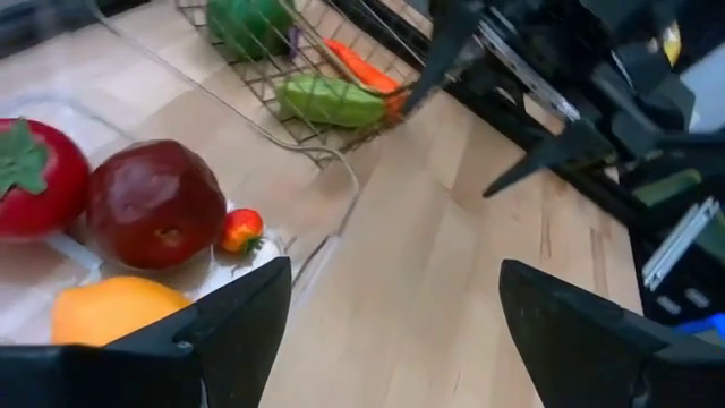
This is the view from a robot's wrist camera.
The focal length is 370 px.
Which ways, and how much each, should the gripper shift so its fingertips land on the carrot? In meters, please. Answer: Estimate: 0.016 meters to the left, 0.064 meters up and 0.365 meters forward.
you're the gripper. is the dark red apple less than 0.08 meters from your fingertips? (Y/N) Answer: N
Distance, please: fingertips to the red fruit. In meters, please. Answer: Around 0.198 meters to the red fruit.
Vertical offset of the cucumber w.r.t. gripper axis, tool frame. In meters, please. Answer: A correction of 0.029 meters up.
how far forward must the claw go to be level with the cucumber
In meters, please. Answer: Approximately 0.277 meters.
